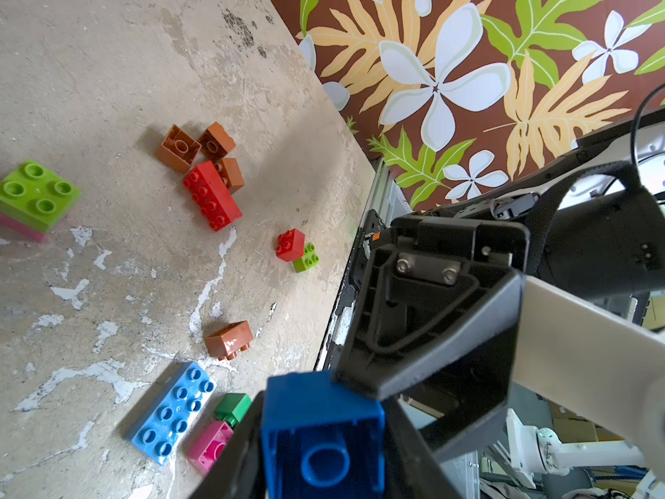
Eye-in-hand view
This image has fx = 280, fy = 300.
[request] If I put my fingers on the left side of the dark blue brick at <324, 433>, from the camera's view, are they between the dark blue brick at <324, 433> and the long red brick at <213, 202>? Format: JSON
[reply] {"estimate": "yes"}
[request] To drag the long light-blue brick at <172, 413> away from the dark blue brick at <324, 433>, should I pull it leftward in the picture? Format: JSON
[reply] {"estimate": "yes"}
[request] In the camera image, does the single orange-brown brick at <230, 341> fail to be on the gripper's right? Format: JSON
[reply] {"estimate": "yes"}
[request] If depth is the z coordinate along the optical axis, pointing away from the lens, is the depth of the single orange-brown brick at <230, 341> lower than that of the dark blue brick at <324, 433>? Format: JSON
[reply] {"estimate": "no"}
